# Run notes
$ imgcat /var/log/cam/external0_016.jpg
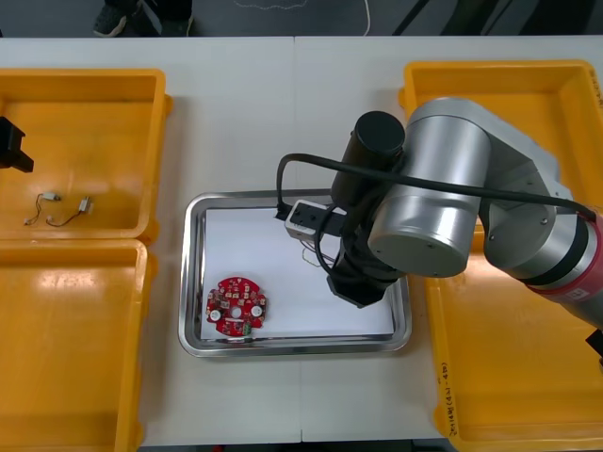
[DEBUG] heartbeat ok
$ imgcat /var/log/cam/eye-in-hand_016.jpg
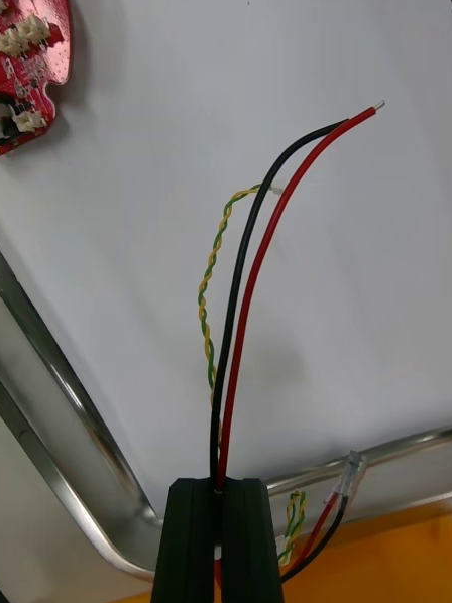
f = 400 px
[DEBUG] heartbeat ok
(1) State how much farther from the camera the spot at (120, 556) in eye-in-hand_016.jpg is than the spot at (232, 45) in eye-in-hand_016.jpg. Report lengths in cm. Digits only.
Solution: 4.6
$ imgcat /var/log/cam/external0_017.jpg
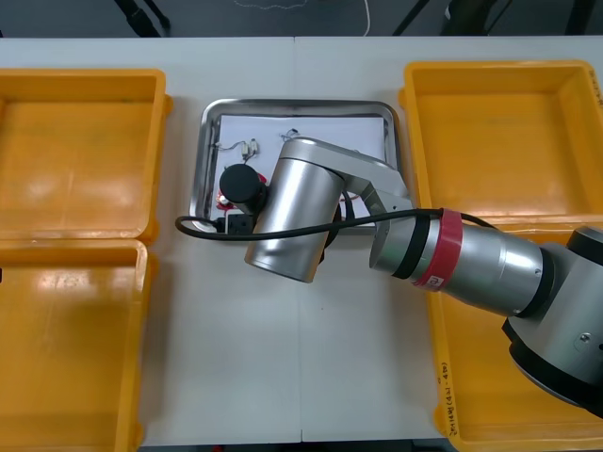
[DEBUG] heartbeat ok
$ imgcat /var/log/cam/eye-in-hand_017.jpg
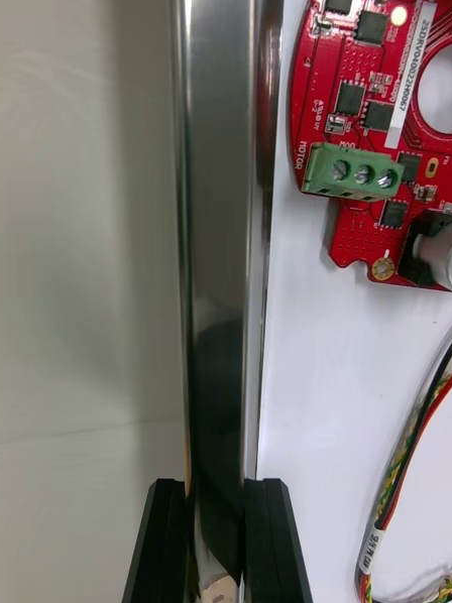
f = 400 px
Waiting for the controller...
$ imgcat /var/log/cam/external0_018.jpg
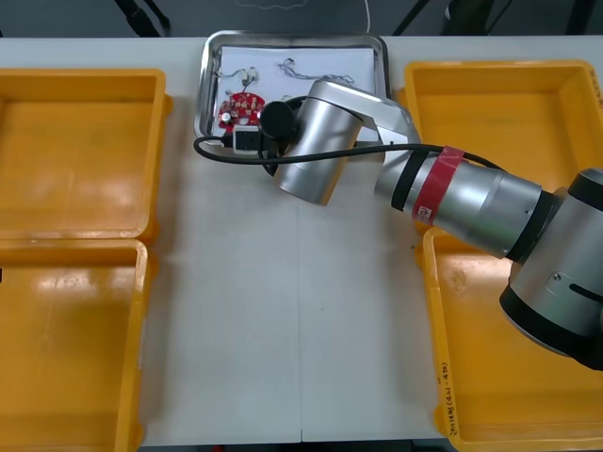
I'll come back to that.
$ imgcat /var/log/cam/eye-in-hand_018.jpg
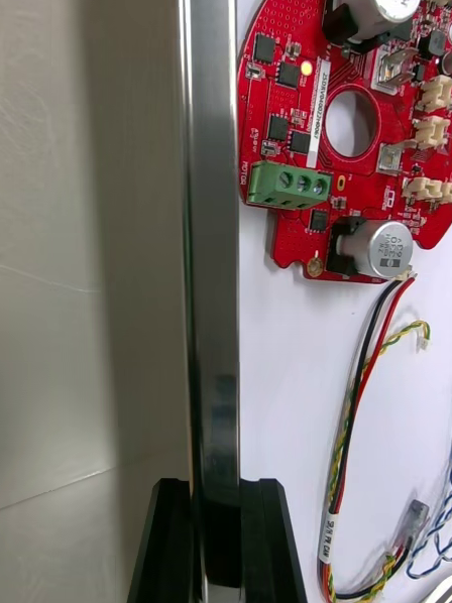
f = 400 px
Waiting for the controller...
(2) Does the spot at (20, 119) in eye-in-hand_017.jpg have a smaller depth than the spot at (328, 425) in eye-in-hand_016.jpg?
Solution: Yep
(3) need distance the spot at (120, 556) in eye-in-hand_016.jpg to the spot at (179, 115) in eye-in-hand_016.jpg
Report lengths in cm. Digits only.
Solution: 21.0
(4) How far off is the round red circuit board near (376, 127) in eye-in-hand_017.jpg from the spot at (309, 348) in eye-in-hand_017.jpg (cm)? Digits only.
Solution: 6.8
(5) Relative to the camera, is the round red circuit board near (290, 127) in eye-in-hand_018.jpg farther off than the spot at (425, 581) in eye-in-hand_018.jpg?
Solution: Nope
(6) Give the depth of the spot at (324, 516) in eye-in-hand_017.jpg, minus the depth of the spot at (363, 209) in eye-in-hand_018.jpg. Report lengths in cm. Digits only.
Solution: 3.9
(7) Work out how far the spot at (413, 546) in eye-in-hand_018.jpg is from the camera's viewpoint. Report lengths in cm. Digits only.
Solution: 20.3
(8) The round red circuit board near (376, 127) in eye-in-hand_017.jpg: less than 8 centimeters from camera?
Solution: Nope
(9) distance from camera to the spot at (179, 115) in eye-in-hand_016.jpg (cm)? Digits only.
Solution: 16.2
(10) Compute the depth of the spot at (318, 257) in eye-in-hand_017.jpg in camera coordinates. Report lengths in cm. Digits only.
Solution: 11.9
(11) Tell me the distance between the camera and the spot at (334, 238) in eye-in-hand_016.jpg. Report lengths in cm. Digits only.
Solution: 17.1
